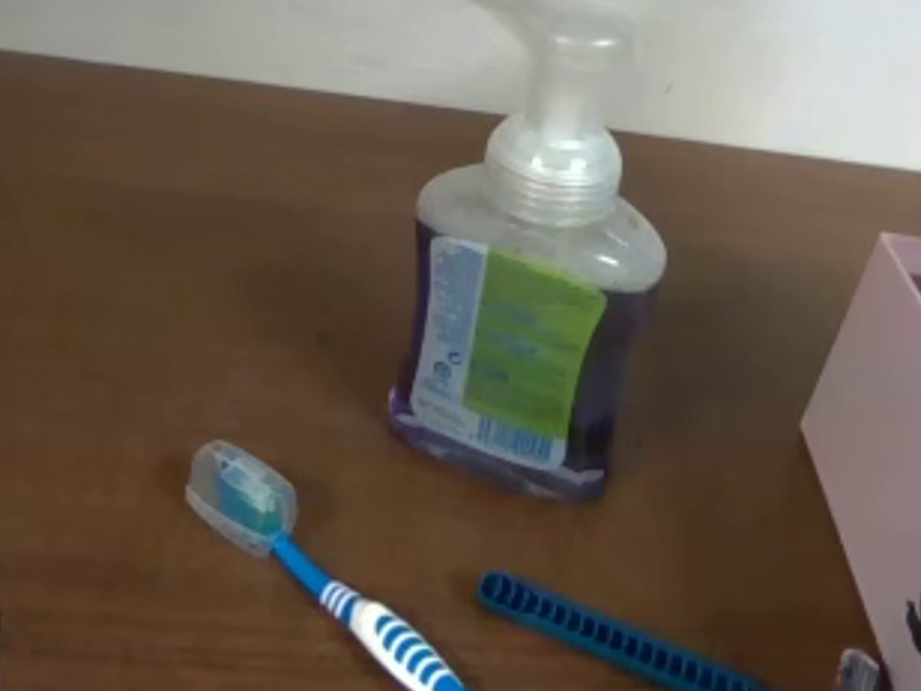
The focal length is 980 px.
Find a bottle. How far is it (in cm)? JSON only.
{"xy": [542, 255], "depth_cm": 29.9}
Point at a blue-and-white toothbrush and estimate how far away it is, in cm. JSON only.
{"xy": [237, 489], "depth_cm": 30.8}
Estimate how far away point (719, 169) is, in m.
0.60
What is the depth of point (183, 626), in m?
0.28
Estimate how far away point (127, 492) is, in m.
0.32
